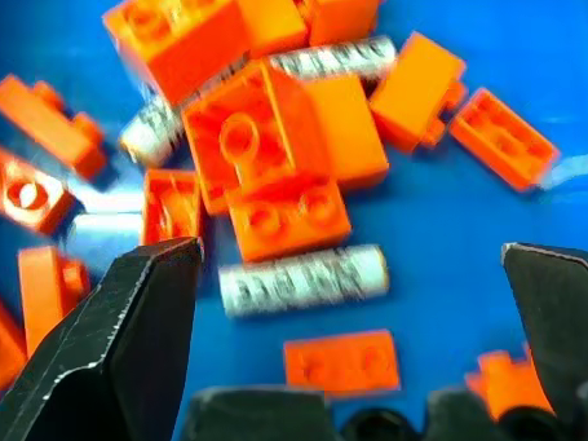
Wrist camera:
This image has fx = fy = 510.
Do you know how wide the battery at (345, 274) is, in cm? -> Maybe 1.4 cm.
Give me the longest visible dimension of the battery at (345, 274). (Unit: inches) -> About 1.8 in.
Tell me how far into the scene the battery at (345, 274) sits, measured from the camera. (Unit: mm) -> Around 139 mm.
